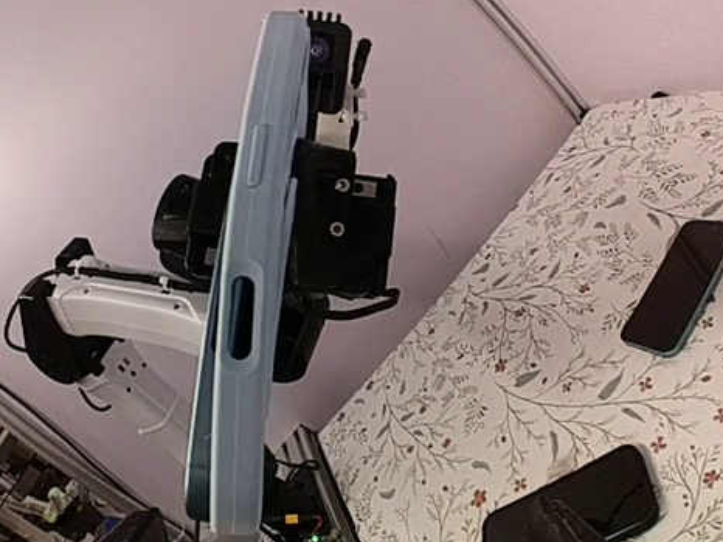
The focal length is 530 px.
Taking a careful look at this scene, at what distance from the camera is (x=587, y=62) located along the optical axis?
755 mm

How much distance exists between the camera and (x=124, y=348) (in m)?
0.50

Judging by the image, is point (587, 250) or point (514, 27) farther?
point (514, 27)

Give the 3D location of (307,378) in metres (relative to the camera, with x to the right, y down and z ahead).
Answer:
(-0.085, 0.172, 0.834)

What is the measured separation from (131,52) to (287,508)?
26.05 inches

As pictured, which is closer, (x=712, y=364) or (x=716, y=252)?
(x=712, y=364)

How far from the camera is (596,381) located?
445mm

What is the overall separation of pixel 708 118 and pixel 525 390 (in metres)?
0.40

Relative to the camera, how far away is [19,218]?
0.67 m

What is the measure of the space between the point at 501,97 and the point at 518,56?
84 millimetres

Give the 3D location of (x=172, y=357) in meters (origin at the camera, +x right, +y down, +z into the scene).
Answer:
(-0.282, 0.131, 0.751)

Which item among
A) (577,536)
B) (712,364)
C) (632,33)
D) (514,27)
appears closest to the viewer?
(577,536)

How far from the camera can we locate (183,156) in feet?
2.37

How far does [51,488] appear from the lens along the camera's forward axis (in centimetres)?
110.3

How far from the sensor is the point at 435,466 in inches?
21.02

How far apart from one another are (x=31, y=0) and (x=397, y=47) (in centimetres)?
57.6

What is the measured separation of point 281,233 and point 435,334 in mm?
611

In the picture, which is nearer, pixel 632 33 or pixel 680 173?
pixel 680 173

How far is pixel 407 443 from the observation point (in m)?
0.60

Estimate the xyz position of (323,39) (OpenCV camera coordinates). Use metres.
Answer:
(-0.018, -0.117, 0.250)

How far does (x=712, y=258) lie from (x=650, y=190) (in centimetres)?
17.1

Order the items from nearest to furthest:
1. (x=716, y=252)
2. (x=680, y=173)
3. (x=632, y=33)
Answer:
(x=716, y=252)
(x=680, y=173)
(x=632, y=33)

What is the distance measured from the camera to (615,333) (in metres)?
0.47
